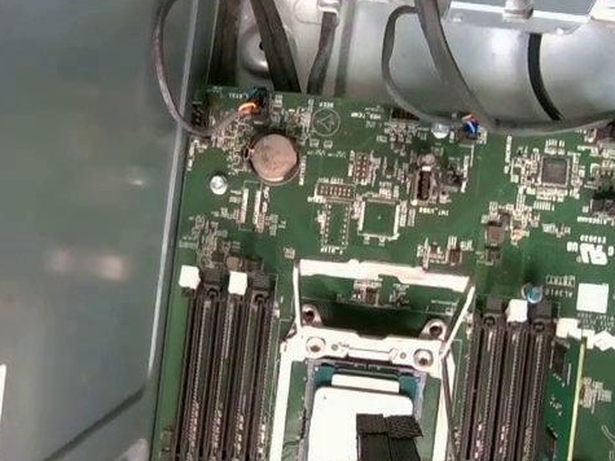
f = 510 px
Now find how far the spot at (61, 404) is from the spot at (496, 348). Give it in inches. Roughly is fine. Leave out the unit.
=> 6
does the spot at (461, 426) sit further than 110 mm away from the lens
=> Yes
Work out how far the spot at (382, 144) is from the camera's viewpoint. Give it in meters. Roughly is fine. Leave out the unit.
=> 0.22
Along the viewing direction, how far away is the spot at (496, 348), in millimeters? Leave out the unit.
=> 213
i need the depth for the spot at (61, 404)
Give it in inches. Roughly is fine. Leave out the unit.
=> 6
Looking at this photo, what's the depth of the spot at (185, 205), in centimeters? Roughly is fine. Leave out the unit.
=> 23
